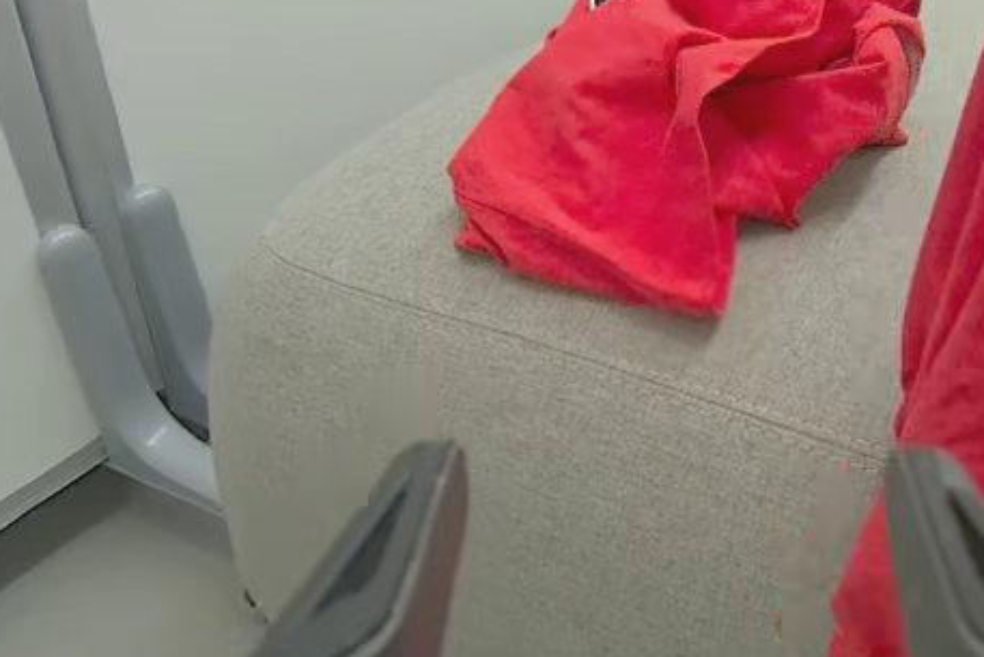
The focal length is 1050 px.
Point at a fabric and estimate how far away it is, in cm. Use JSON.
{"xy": [724, 70], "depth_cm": 39.8}
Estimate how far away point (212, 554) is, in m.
0.758
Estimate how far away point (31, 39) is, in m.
0.627
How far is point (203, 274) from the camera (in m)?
0.795
